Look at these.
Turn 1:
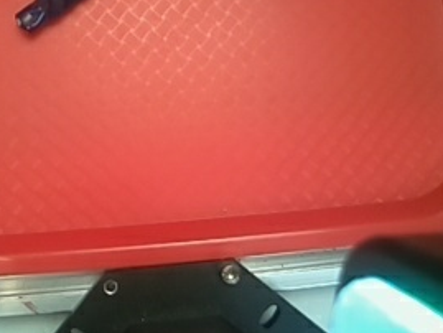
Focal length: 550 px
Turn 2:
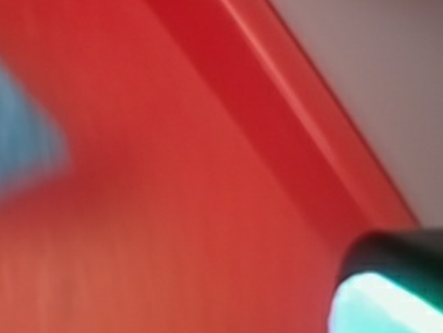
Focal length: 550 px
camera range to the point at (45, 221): 12.6 centimetres.
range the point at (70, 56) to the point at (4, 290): 5.7 centimetres.
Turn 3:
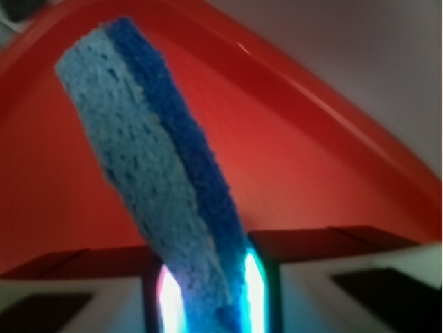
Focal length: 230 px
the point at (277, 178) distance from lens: 11.8 centimetres.
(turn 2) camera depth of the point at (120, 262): 13.7 centimetres.
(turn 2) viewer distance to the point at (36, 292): 12.7 centimetres.
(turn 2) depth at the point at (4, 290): 12.3 centimetres.
